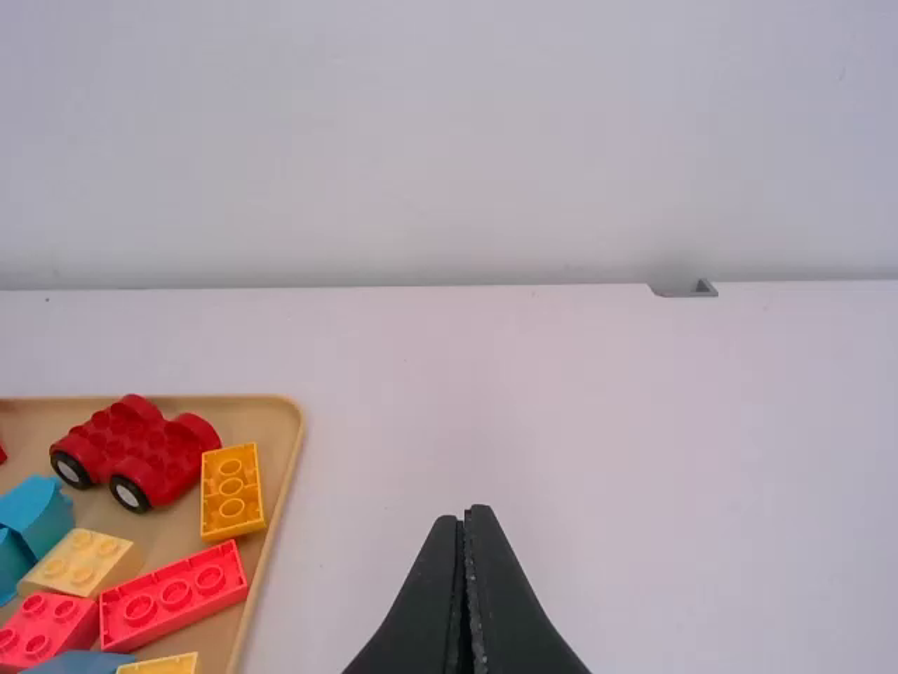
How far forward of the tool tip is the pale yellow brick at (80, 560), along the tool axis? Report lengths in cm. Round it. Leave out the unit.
13
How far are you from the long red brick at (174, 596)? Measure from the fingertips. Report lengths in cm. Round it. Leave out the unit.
24
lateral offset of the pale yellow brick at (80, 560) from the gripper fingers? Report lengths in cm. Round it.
left: 19
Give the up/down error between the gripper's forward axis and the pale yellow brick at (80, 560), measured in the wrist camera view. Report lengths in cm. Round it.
down: 15
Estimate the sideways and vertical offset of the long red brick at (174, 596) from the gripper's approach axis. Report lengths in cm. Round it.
left: 14, down: 16
